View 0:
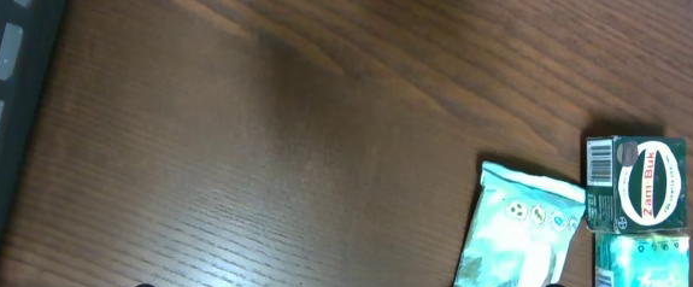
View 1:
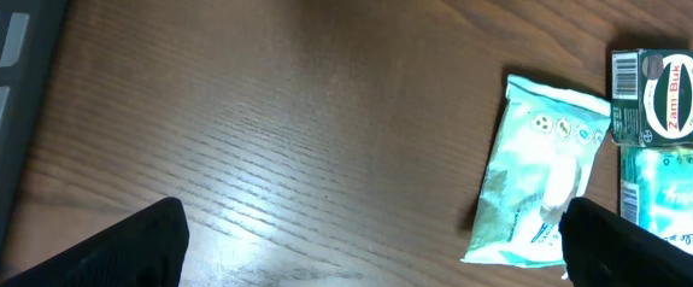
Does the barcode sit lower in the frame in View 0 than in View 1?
Yes.
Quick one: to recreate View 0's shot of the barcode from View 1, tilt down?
No.
